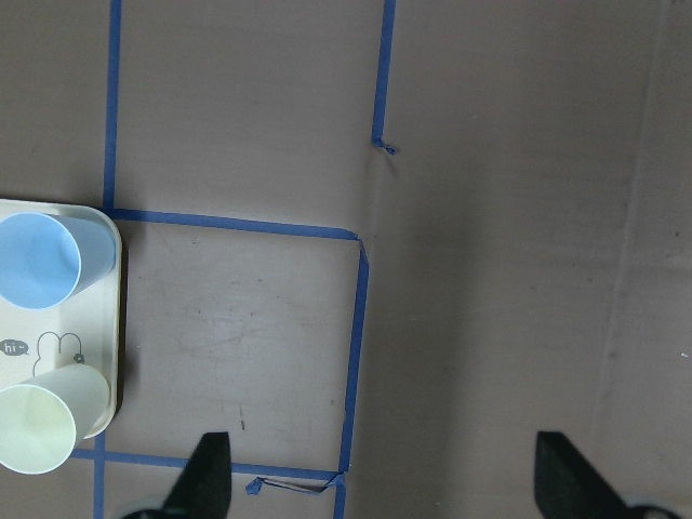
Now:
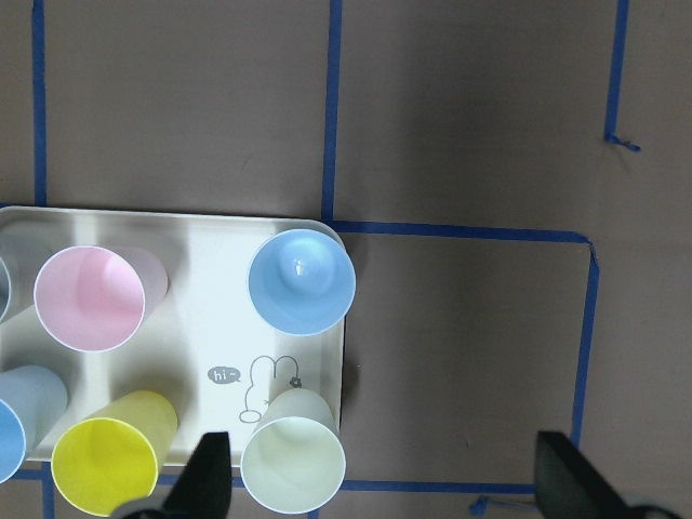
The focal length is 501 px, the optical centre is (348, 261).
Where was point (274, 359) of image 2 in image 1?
[58, 335]
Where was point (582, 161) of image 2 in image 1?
[351, 163]
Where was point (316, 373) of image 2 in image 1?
[98, 351]
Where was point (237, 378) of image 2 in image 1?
[25, 351]
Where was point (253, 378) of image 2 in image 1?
[40, 352]
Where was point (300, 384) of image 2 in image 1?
[83, 360]
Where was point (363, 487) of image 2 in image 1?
[145, 462]
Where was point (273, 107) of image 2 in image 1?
[57, 100]
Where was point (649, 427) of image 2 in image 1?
[421, 422]
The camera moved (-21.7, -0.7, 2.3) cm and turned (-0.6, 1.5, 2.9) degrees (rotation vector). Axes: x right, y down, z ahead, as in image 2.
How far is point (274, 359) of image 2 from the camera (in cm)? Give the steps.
In image 1: (58, 335)
Lens distortion: small
Corrected for the turn = (58, 335) rotated by (0.6, -1.5, -2.9) degrees = (45, 346)
Disparity in x = 45 - 274 = -229 px
Pixels from centre = 45 - 348 = -303 px
Depth = (focal length * move right - pixels from centre * move ahead) / disparity = (501 * (-21.7) - (-303) * 2.3) / (-229) = (-10871.7 - (-696.9)) / (-229) = -10174.8 / (-229) = 44.4 cm
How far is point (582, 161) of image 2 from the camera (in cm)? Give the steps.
In image 1: (351, 163)
Lens distortion: small
Corrected for the turn = (351, 163) rotated by (0.6, -1.5, -2.9) degrees = (333, 158)
Disparity in x = 333 - 582 = -249 px
Pixels from centre = 333 - 348 = -15 px
Depth = (focal length * move right - pixels from centre * move ahead) / disparity = (501 * (-21.7) - (-15) * 2.3) / (-249) = (-10871.7 - (-34.5)) / (-249) = -10837.2 / (-249) = 43.5 cm
